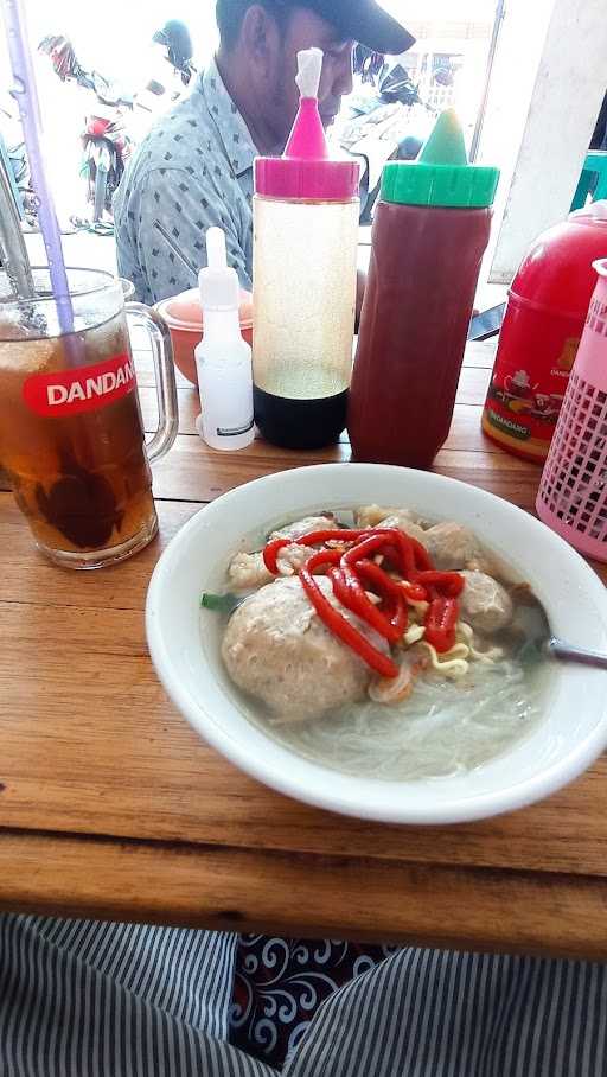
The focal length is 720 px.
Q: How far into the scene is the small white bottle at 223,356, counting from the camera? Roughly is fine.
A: Roughly 42cm.
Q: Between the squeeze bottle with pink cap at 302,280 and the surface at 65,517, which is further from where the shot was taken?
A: The squeeze bottle with pink cap at 302,280.
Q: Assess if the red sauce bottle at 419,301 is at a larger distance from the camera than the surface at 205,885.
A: Yes.
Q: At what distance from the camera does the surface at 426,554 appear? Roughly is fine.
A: Roughly 33cm.
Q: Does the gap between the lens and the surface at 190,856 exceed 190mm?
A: Yes.
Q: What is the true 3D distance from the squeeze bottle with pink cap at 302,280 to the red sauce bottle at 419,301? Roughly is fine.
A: Roughly 8cm.
